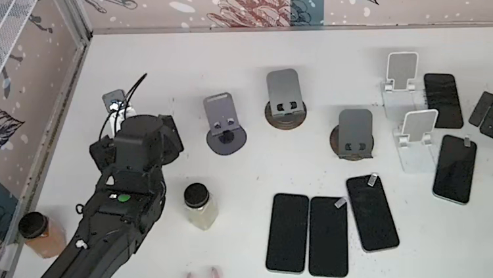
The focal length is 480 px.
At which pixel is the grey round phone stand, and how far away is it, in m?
(227, 136), 1.020 m
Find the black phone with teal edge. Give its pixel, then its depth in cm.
(453, 180), 111.8 cm
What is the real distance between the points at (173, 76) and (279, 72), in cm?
29.5
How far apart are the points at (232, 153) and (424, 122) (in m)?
0.40
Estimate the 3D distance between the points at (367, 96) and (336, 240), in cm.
34.2
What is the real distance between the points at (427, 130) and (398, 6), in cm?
38.9
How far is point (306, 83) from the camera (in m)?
1.12
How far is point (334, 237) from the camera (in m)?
0.88
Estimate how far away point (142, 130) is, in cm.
64.6
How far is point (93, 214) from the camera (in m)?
0.59
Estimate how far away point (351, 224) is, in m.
0.90
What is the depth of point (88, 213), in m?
0.59
